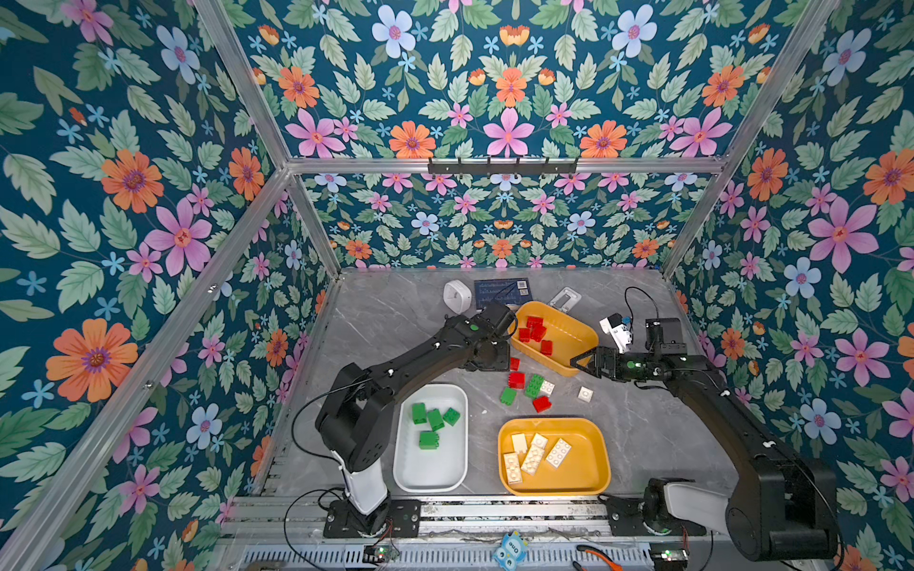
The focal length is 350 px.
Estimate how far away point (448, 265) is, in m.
1.246
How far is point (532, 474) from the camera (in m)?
0.790
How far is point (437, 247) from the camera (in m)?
1.186
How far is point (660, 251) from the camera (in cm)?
120.8
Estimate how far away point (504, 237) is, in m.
1.156
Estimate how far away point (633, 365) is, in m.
0.714
